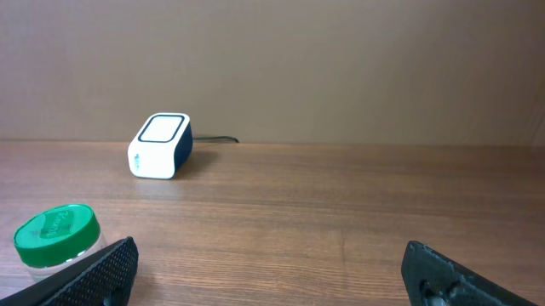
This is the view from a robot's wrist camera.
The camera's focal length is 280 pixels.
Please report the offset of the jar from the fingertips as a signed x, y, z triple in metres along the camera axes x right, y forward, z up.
(-0.197, 0.153, -0.045)
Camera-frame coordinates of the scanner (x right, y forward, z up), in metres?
(-0.195, 0.486, 0.009)
